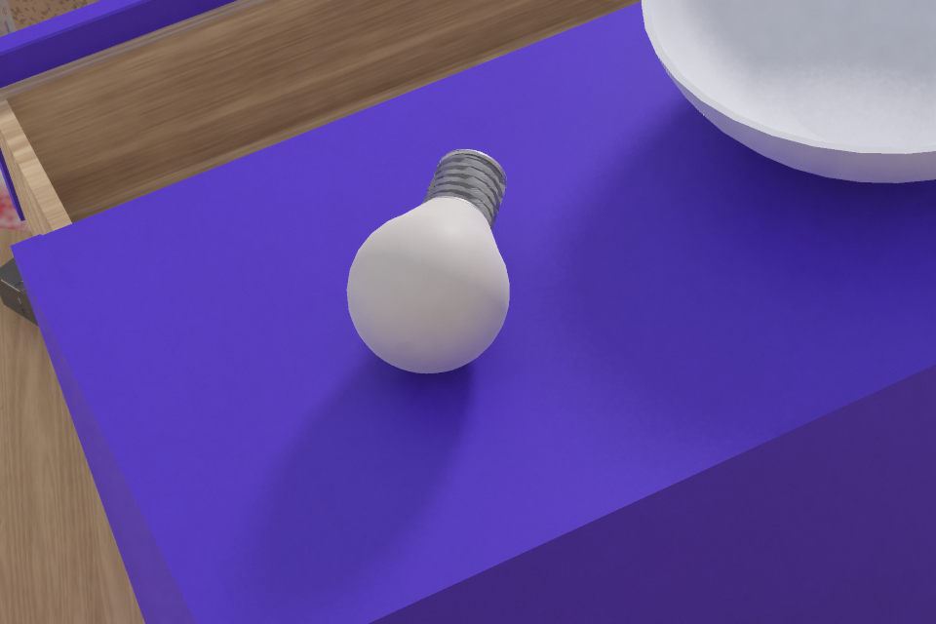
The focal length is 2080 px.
Query: How wide does the bulb measure (cm)? A rough figure will do. Number only.
Result: 5
Query: What distance is the bulb from the camera at (cm)? A rough figure will do. Number only.
Result: 66
